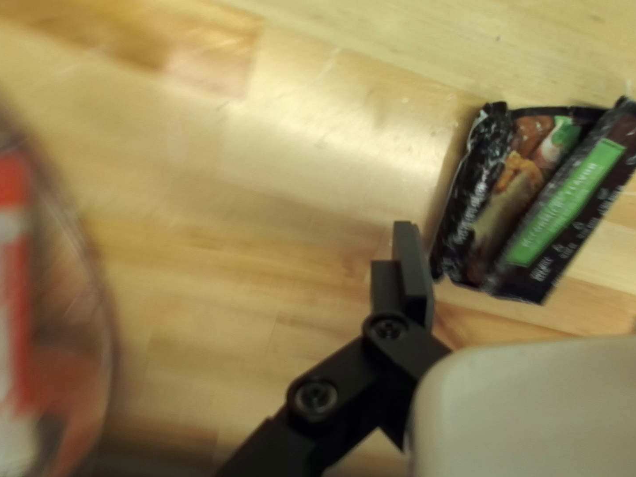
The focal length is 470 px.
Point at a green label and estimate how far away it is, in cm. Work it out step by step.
Position in the image: (565, 204)
Edges: (514, 264), (617, 143)
Apparent span = sqrt((617 - 514)^2 + (264 - 143)^2) = 159 px
Actual span: about 6.7 cm
Distance = focal length * actual span / apparent span = 470 * 6.7 / 159 = 19.8 cm
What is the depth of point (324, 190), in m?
0.217
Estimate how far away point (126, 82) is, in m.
0.192
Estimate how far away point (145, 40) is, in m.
0.184
